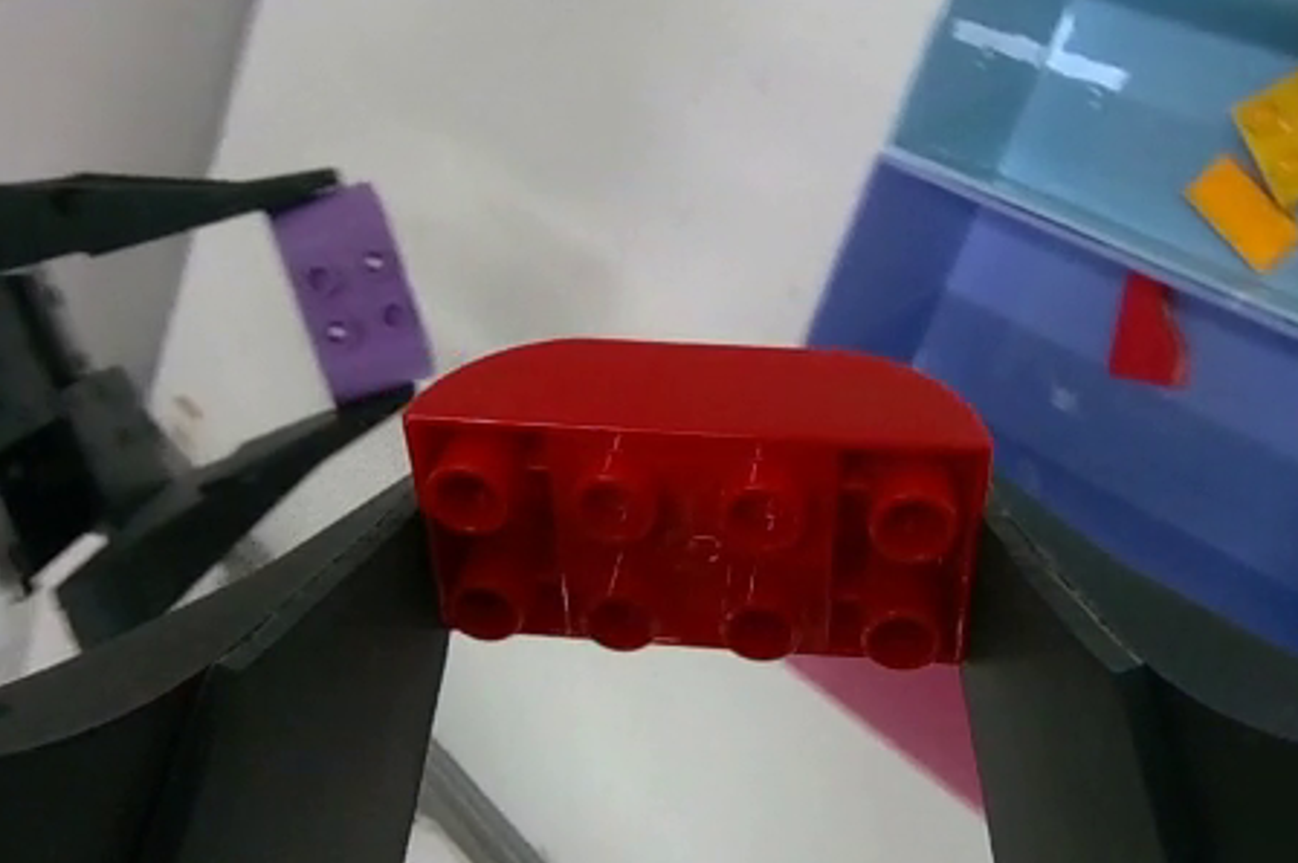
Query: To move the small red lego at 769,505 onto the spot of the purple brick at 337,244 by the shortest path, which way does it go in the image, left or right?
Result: left
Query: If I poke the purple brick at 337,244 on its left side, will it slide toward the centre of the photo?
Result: yes
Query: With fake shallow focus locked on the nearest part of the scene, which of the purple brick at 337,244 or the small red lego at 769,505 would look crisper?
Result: the small red lego
